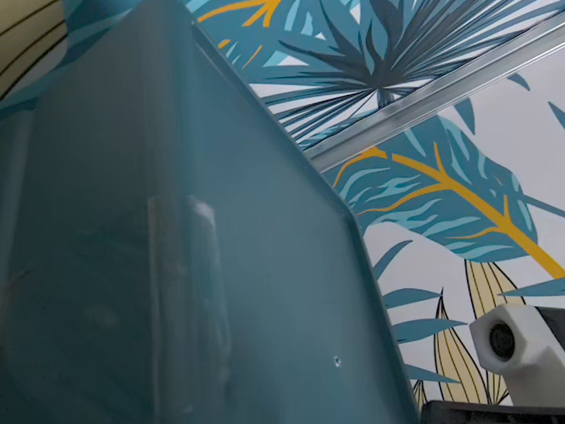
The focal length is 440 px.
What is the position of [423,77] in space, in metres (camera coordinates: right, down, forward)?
(0.165, -0.157, 0.601)

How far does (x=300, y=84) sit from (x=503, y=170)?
0.336 meters

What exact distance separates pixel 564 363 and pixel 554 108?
0.436m

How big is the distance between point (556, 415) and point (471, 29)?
0.403 metres

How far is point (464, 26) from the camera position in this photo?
493mm

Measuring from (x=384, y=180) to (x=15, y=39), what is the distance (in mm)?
557

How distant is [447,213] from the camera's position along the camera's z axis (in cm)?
64.9

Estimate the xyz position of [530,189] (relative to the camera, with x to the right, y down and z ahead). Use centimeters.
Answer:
(28.8, -2.6, 62.4)

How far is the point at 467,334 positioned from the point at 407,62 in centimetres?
34.1

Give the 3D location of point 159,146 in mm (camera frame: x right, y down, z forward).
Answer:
(-31, -15, 103)

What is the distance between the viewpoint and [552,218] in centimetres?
61.8

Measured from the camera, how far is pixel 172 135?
0.105 metres

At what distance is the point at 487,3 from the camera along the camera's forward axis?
1.514ft

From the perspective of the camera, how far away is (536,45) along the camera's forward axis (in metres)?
0.602

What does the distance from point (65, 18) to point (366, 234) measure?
0.551m

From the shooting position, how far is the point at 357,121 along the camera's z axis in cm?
64.8

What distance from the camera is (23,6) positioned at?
0.532 feet

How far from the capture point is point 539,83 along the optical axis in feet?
2.032
